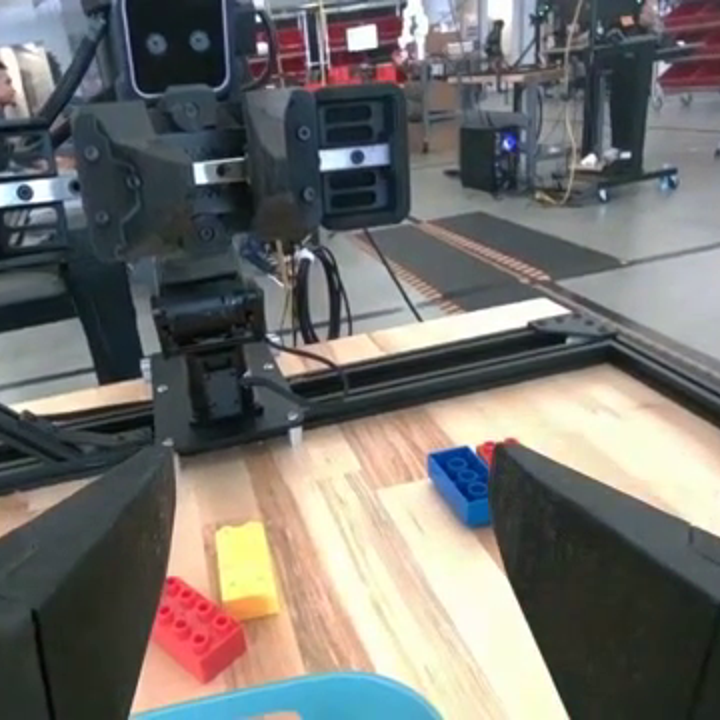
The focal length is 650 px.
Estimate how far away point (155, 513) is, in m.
0.09
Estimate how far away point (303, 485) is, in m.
0.50
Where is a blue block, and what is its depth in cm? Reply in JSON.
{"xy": [457, 469], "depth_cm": 45.5}
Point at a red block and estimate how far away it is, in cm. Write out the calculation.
Location: (199, 637)
Endpoints: (175, 657), (214, 604)
Size in pixels = sqrt((214 - 175)^2 + (657 - 604)^2) = 66 px
Real size ≈ 3.5 cm
Depth = focal length * real size / size in pixels = 650 * 3.5 / 66 = 34.5 cm
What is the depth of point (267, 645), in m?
0.36
